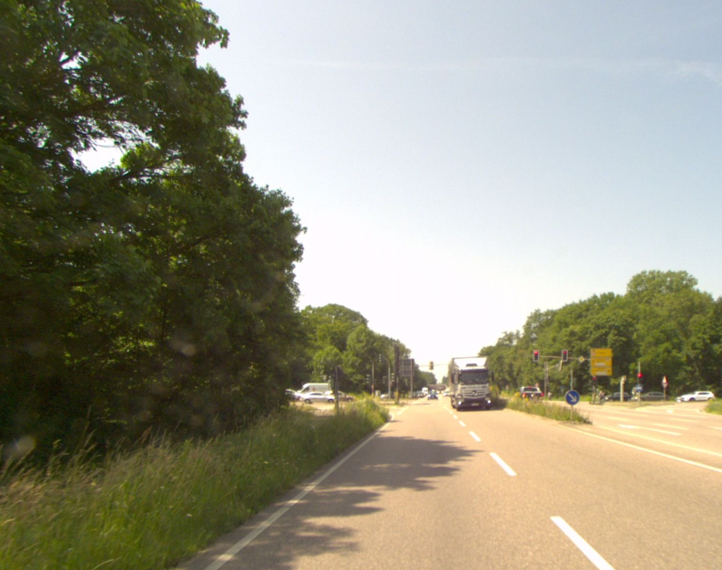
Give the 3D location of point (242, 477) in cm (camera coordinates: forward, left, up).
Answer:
(773, 185, -303)

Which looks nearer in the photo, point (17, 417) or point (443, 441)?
point (17, 417)

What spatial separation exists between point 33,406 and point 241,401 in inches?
353

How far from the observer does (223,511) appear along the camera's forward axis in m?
6.27

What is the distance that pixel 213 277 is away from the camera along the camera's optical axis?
15.3 meters

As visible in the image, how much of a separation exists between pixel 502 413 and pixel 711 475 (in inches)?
897

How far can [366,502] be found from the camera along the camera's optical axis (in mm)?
7004

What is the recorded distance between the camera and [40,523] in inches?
175

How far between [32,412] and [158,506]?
35.1 ft

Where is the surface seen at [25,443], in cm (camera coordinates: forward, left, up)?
(1278, 808, -391)

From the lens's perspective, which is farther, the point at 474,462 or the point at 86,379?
the point at 86,379

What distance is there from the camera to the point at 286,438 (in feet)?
32.8

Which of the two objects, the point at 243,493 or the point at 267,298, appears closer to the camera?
the point at 243,493

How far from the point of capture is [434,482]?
8338 millimetres

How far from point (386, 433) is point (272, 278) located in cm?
845

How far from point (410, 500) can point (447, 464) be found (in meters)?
3.65

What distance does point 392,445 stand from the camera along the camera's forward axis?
1418 cm

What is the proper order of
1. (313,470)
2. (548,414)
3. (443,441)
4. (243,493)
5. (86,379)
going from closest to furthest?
(243,493) → (313,470) → (443,441) → (86,379) → (548,414)

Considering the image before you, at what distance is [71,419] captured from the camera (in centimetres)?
1440

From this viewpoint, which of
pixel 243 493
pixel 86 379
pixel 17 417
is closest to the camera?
pixel 243 493

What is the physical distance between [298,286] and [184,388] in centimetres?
822

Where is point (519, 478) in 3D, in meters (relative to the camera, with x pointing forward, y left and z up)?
(8.18, -2.89, -3.44)

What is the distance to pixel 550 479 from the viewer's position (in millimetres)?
7950
